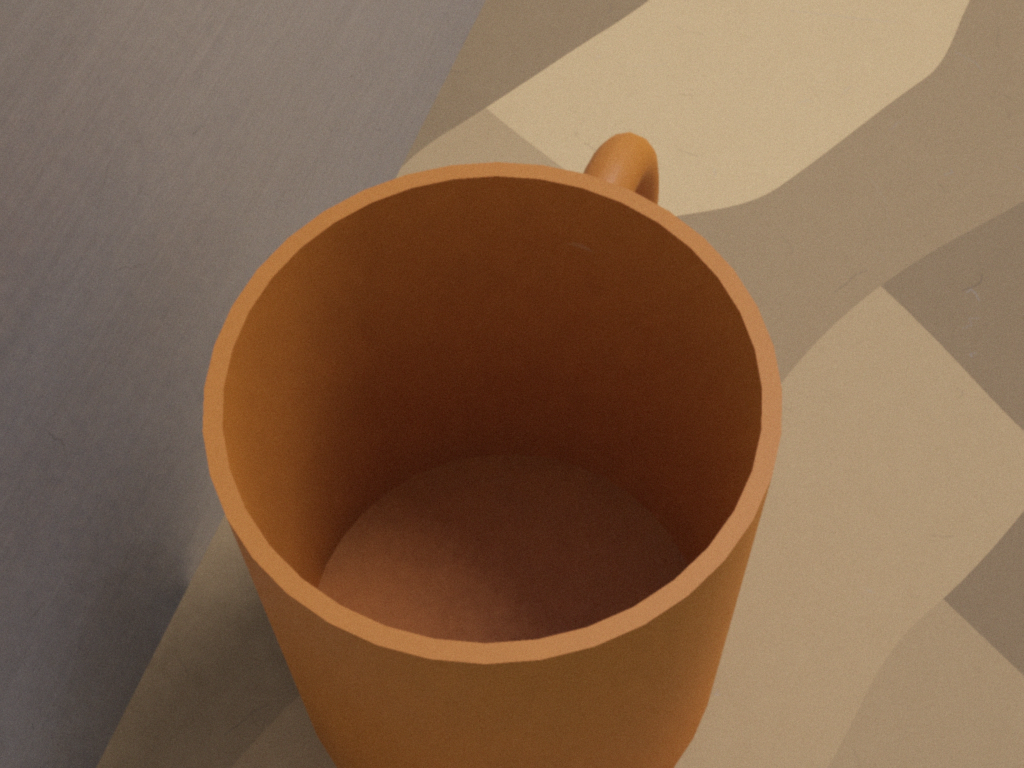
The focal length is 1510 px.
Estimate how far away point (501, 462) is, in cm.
33.5
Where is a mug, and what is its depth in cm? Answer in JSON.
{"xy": [498, 464], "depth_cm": 33.4}
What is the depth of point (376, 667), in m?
0.218
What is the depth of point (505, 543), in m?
0.324
